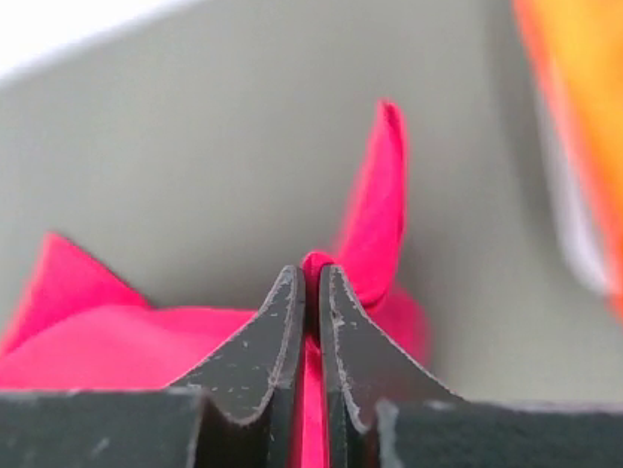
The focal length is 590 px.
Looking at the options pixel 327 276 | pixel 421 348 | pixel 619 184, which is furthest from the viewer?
pixel 421 348

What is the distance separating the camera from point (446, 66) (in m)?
0.43

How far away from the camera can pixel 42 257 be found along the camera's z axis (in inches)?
22.47

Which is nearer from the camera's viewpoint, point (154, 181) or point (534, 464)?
point (534, 464)

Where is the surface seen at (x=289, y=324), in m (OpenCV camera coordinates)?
(-0.004, 0.015, 0.101)

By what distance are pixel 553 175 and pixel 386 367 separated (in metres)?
0.35

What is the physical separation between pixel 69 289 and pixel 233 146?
0.20 meters

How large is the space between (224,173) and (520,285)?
0.26 metres

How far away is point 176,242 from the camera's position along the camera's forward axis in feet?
1.67

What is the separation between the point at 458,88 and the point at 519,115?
1.99 inches

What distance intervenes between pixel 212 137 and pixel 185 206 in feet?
0.21

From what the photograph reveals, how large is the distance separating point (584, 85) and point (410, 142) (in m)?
0.18

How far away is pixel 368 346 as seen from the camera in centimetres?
9.1

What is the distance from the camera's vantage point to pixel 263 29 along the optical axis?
20.23 inches

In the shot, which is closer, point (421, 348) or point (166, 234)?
point (421, 348)

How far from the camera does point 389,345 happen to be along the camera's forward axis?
0.303 ft

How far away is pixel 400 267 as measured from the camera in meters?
0.42

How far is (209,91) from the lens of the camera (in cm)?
52.5

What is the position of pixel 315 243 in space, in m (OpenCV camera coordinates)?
(0.003, 0.007, 0.454)

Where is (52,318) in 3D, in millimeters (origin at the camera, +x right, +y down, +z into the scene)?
(-236, 76, 546)

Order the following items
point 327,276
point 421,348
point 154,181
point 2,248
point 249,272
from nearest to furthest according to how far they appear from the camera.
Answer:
point 327,276
point 421,348
point 249,272
point 154,181
point 2,248

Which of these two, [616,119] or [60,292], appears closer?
[616,119]

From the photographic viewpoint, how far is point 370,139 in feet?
1.48
